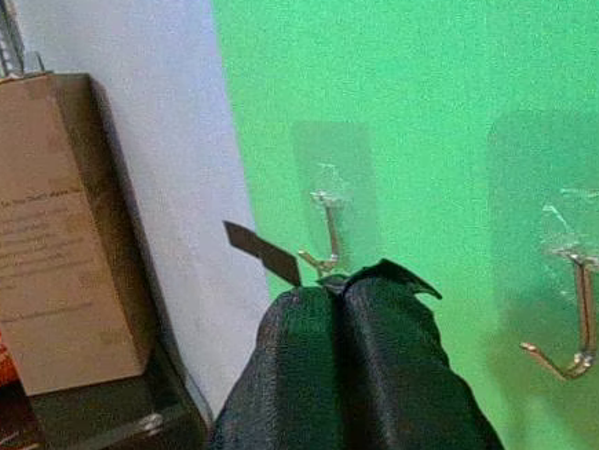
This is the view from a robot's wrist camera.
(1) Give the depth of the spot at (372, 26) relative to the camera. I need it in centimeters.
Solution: 15.7
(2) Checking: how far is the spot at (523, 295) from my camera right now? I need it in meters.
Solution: 0.130
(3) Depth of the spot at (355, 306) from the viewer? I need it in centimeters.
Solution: 8.8
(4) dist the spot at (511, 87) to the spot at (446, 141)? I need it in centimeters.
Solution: 2.5
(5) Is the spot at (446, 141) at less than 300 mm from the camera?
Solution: yes
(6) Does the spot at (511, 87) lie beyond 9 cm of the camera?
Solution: yes
